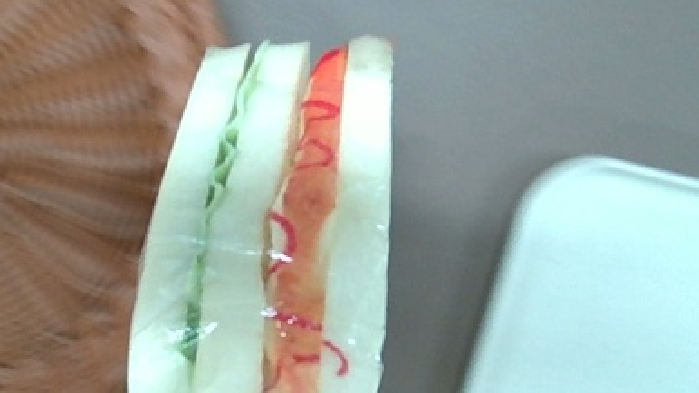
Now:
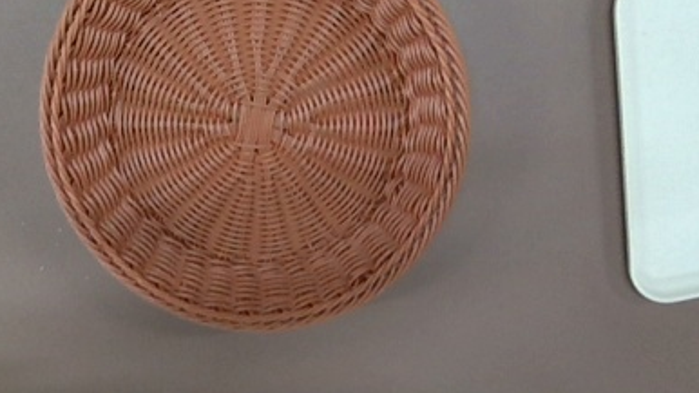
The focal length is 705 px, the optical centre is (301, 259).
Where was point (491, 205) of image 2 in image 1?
out of view
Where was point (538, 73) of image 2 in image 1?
hidden
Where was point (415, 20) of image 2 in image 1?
hidden
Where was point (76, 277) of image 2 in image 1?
out of view
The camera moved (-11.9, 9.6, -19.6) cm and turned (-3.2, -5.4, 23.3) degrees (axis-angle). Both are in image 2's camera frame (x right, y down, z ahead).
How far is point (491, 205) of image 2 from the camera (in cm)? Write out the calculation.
Same point in image 1: out of view, so can't triangulate
Depth by eye: about 55.2 cm
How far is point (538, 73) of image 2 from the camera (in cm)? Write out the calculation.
Same point in image 1: hidden, so can't triangulate
Depth by eye: about 52.2 cm
